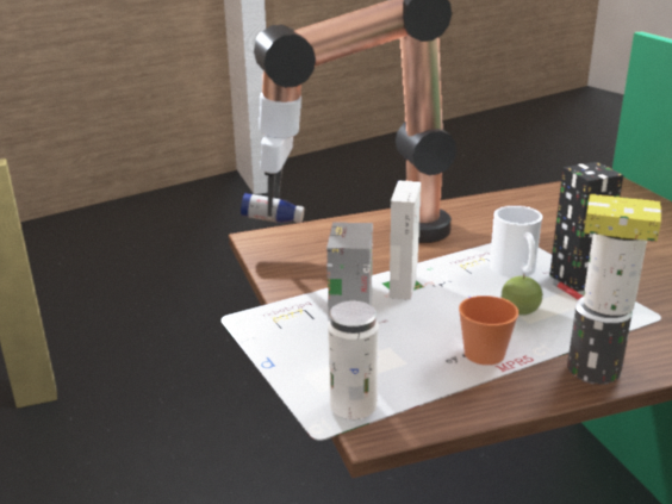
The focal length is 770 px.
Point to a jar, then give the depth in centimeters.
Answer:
(353, 360), 99.7 centimeters

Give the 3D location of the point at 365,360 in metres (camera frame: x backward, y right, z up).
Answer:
(-1.001, 0.037, -0.140)

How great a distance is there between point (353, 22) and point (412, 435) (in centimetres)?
69.7

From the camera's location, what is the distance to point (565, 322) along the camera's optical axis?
126.5cm

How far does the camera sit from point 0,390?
229.8 cm

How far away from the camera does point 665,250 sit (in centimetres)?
149.2

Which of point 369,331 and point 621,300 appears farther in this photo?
point 621,300

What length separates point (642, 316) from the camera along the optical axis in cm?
127.9

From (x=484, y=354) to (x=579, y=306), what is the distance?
0.150 metres

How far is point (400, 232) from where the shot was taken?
128.0 cm

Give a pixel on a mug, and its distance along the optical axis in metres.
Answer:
(515, 241), 1.368 metres

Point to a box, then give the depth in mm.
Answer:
(623, 217), 1003 mm

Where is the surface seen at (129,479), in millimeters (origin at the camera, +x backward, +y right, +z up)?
(-1957, -533, -587)

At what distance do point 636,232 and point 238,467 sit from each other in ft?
4.315

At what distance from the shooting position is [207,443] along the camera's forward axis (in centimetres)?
208.0

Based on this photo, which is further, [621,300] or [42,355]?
[42,355]

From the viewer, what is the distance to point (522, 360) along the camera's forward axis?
3.841 feet

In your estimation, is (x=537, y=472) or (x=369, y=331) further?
(x=537, y=472)

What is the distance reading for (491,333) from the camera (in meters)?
1.122

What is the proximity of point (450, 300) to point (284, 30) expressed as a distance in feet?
1.752
